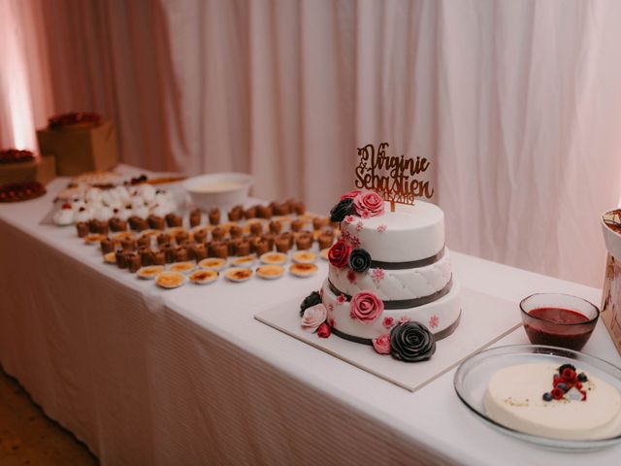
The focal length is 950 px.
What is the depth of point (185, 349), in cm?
194.0
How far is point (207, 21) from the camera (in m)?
3.51
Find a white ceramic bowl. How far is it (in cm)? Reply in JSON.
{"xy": [218, 189], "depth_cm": 277.3}
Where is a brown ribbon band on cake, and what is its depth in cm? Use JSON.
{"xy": [370, 340], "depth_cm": 173.7}
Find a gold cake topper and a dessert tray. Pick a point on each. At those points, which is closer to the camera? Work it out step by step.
Gold cake topper: pixel (391, 175), depth ≈ 182.2 cm
Dessert tray: pixel (394, 371), depth ≈ 164.7 cm
Depths: 164.7 < 182.2
Closer: dessert tray
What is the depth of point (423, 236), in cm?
169.5
